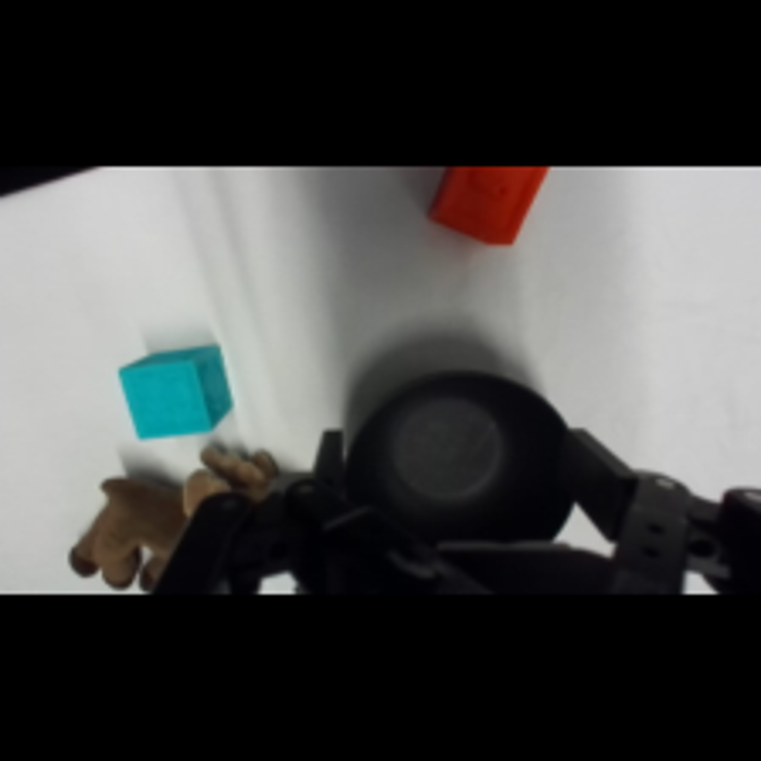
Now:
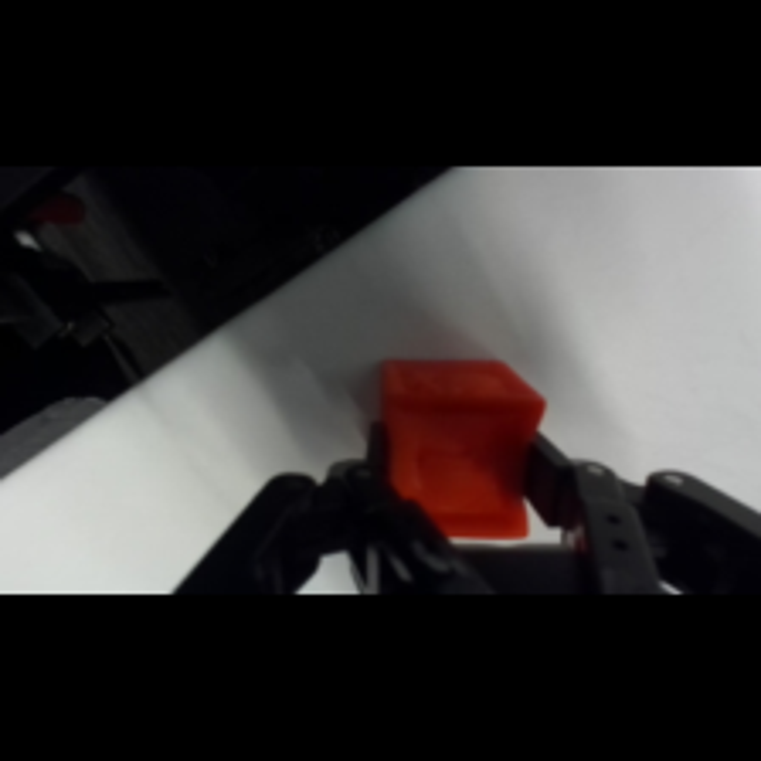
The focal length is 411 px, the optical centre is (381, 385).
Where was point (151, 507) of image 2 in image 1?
[270, 200]
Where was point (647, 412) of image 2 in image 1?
[586, 236]
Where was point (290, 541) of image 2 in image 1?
on the gripper
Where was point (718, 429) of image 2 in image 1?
[622, 261]
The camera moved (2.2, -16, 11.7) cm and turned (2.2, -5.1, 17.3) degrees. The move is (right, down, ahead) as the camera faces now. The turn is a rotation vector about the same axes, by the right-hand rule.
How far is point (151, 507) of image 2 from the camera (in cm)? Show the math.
In image 1: (270, 200)
Lens distortion: small
With the camera's turn undone = (270, 200) rotated by (-2.2, 5.1, -17.3) degrees = (264, 257)
Parallax in y = 257 - 507 = -250 px
Pixels from centre = 257 - 385 = -128 px
Depth = (focal length · move down - pixels from centre · move ahead) / parallax = (411 · (-16) - (-128) · 11.7) / (-250) = (-6576 - (-1497.6)) / (-250) = -5078.4 / (-250) = 20.3 cm
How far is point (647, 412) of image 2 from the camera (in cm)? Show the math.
In image 1: (586, 236)
Lens distortion: small
With the camera's turn undone = (586, 236) rotated by (-2.2, 5.1, -17.3) degrees = (576, 186)
Parallax in y = 186 - 412 = -226 px
Pixels from centre = 186 - 385 = -199 px
Depth = (focal length · move down - pixels from centre · move ahead) / parallax = (411 · (-16) - (-199) · 11.7) / (-226) = (-6576 - (-2328.3)) / (-226) = -4247.7 / (-226) = 18.8 cm
